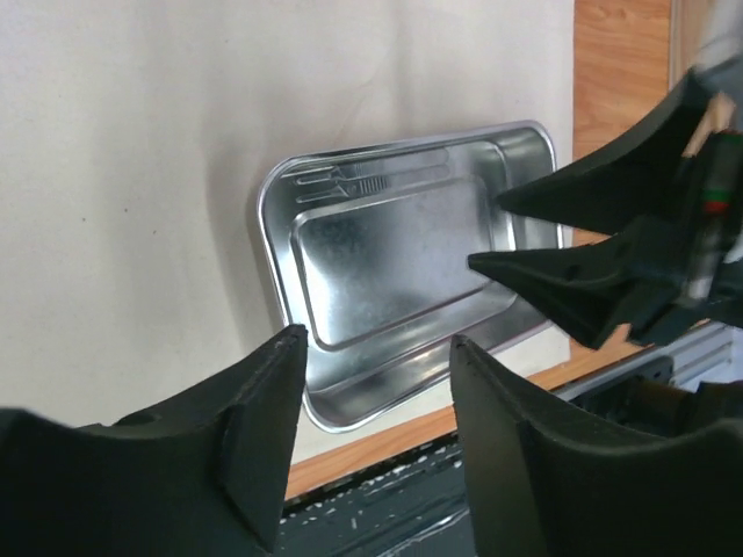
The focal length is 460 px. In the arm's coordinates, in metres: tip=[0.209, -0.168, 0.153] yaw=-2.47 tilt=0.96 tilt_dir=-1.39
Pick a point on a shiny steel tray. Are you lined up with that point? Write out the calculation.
Shiny steel tray: at (373, 229)
Going straight down, the gripper lands at: (246, 299)
Offset right in the picture ≈ 0.087 m
Offset up in the picture ≈ 0.045 m
Picture right, in the arm's axes = (cos(yaw), sin(yaw)) = (cos(-2.47), sin(-2.47)) = (-0.783, -0.622)
Picture up, in the arm's axes = (-sin(yaw), cos(yaw)) = (0.622, -0.783)
Move = offset right × picture right + offset up × picture up = 0.087 × (-0.783, -0.622) + 0.045 × (0.622, -0.783) = (-0.040, -0.089) m
Target = tip + move = (0.209, -0.168) + (-0.040, -0.089) = (0.169, -0.257) m
Distance to move = √((-0.040)² + (-0.089)²) = 0.098 m
Lined up (within 0.02 m)? 0.098 ≥ 0.02, so no
